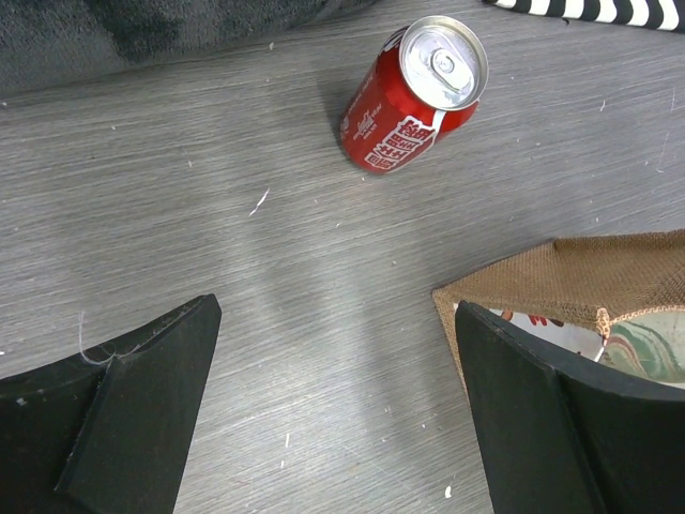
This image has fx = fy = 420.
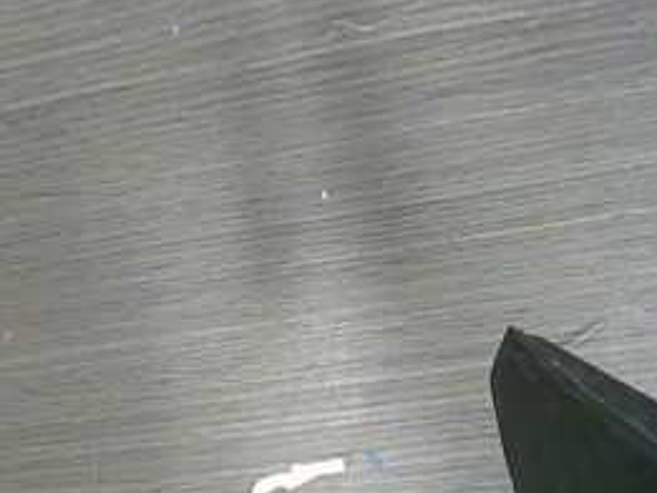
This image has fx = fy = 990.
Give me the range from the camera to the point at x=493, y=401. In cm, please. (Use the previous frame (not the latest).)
11
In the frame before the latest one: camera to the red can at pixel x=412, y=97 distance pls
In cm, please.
23
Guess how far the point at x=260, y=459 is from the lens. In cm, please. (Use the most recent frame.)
32
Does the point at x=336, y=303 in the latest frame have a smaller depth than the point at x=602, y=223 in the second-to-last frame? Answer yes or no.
Yes
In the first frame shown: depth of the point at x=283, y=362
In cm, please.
31
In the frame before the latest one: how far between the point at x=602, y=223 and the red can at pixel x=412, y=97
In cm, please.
27
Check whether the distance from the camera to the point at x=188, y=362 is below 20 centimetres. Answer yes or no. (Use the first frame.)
Yes
